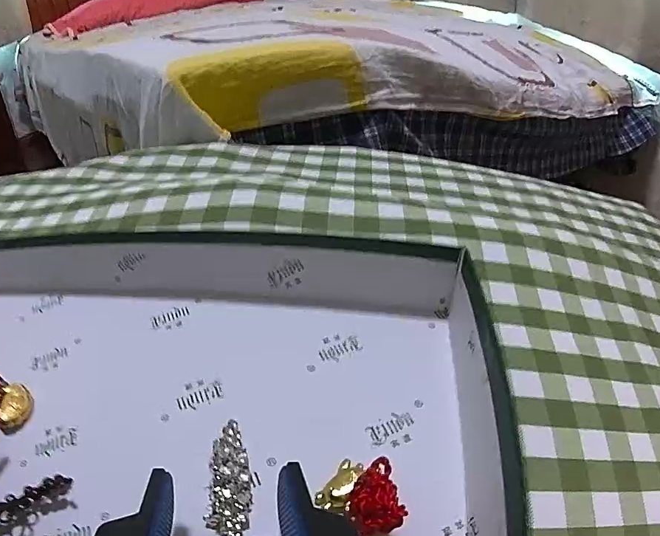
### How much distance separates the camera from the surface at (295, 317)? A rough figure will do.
20 cm

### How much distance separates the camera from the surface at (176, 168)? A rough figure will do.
36 cm

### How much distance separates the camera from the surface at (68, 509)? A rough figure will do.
12 cm

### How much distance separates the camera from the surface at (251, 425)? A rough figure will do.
15 cm

